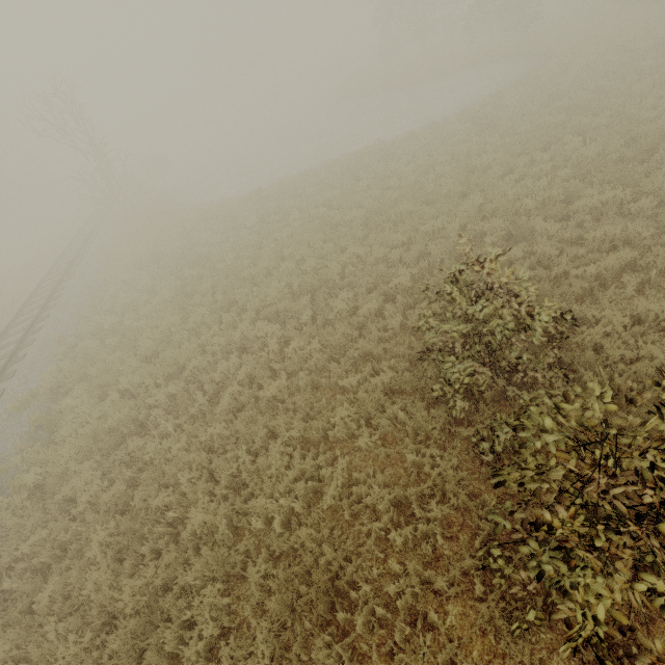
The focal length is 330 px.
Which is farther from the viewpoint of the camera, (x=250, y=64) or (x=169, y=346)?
(x=250, y=64)

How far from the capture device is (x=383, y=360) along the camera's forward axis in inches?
275

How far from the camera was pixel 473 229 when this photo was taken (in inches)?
370

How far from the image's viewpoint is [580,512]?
3.18 metres

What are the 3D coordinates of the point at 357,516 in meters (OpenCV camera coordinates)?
(0.40, 2.88, 5.19)

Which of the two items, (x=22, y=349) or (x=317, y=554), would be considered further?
(x=22, y=349)

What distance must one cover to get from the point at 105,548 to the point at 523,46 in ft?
113

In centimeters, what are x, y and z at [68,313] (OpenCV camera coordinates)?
(-1140, -83, 1433)

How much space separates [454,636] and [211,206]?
71.2ft

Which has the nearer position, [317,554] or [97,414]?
[317,554]

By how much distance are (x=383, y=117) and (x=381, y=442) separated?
2492cm

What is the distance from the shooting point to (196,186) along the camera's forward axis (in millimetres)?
27672

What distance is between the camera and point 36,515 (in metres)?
6.75

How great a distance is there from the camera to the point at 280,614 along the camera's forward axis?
4.30 metres

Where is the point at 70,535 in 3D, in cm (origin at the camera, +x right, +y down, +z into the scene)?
(-512, 397, 649)

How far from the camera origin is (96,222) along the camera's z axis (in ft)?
82.8

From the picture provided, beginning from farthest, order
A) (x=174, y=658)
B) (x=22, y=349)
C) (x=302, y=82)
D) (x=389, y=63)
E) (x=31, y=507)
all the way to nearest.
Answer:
(x=302, y=82) > (x=389, y=63) > (x=22, y=349) > (x=31, y=507) > (x=174, y=658)

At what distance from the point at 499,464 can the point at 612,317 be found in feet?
11.0

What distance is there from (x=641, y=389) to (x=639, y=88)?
1333 centimetres

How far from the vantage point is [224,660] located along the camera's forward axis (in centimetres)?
417

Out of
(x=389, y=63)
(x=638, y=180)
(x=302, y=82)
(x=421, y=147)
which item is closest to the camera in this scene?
(x=638, y=180)

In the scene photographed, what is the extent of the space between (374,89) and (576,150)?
27.6m
